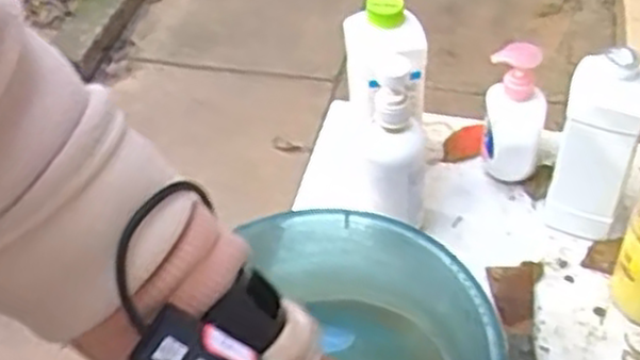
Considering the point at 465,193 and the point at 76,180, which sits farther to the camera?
the point at 465,193

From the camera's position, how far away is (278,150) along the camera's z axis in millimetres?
1582

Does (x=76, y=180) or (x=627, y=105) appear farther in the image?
(x=627, y=105)

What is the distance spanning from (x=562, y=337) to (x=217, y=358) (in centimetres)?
54.8

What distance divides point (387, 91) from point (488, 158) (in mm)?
234

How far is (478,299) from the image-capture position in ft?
2.476

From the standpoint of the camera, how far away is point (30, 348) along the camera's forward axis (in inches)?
51.37

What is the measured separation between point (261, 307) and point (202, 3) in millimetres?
1556

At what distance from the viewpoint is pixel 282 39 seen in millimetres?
1800

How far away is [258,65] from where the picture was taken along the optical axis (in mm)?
1746

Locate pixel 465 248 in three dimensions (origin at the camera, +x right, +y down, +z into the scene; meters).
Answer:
(0.166, 0.078, 0.926)

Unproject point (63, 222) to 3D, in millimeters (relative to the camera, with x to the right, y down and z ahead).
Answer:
(-115, 19, 379)

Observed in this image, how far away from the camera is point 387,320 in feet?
2.843

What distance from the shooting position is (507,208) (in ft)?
3.170

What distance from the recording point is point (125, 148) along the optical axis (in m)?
0.405

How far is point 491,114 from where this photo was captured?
3.097ft

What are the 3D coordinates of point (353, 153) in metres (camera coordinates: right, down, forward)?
(0.044, -0.034, 1.080)

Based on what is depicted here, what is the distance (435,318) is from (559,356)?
13.1 centimetres

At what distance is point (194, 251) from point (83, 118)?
0.269 feet

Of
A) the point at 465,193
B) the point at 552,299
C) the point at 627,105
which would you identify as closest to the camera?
the point at 627,105

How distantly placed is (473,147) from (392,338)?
0.284 meters

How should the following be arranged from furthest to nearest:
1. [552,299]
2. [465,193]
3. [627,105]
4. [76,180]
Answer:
[465,193]
[552,299]
[627,105]
[76,180]
